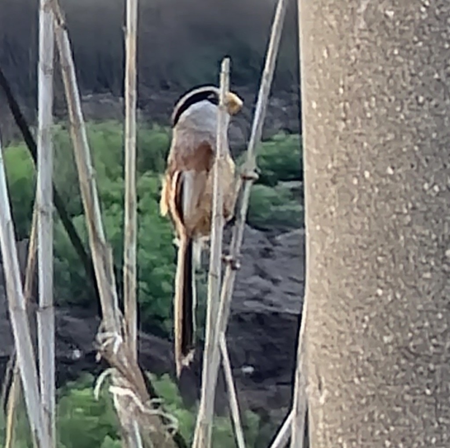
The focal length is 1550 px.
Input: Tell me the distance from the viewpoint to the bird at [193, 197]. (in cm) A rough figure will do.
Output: roughly 93 cm
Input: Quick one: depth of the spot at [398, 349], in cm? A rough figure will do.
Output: roughly 54 cm
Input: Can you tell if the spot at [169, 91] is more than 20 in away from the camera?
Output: yes
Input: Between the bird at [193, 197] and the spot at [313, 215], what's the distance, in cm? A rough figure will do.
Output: roughly 38 cm
